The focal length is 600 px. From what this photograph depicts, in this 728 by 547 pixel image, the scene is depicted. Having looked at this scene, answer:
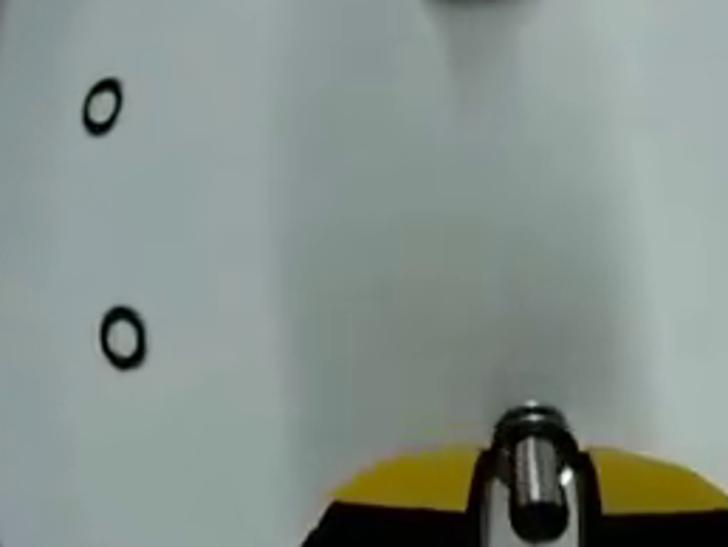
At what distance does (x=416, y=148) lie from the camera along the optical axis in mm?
155

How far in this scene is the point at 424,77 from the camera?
0.156 metres

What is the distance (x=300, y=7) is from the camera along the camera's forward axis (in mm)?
167

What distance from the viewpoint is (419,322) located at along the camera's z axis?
0.152 metres

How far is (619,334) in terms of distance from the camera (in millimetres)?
139

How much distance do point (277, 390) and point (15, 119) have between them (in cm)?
14.4

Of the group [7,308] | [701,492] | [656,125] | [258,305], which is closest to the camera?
[701,492]

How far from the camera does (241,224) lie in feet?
0.546

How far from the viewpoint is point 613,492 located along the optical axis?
0.284 feet

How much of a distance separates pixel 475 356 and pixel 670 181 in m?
0.068

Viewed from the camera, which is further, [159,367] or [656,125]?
[159,367]

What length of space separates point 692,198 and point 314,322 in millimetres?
104

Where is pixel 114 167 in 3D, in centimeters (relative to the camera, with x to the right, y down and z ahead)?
(-8.2, -3.1, 18.0)

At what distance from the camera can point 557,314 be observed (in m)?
0.143

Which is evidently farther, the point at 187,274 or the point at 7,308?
the point at 7,308

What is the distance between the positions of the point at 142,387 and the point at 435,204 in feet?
0.342

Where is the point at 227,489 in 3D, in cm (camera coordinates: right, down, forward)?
(-4.2, 6.2, 16.4)
